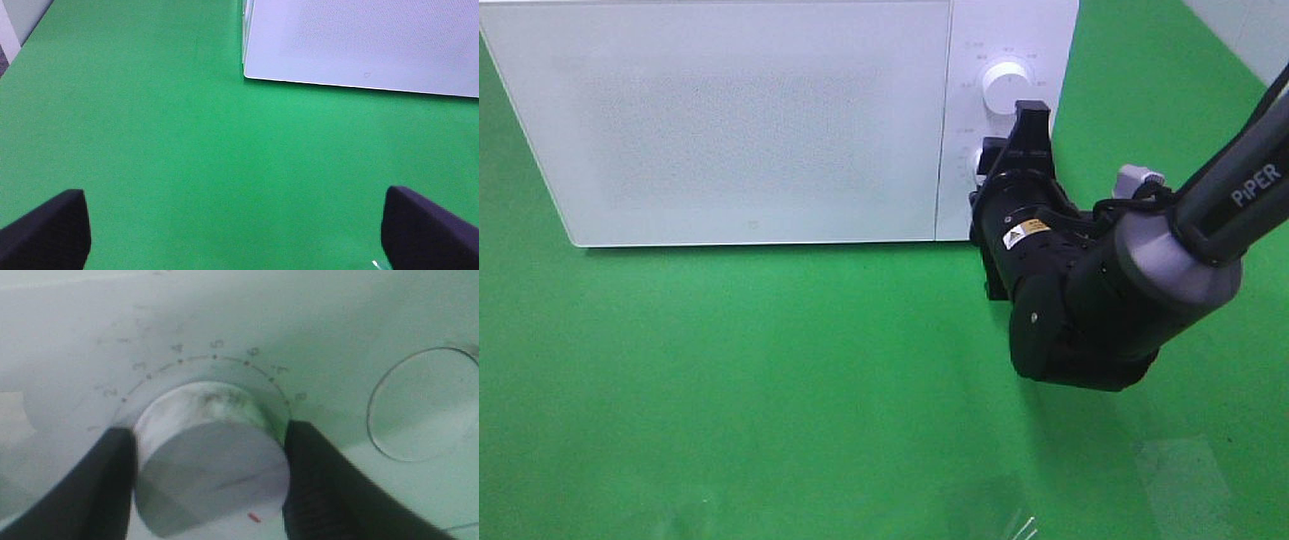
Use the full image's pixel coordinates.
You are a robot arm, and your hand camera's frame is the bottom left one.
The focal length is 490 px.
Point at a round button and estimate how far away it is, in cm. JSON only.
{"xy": [426, 402], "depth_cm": 13.5}
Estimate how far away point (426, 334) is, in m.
0.127
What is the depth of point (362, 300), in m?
0.121
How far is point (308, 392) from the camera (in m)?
0.127
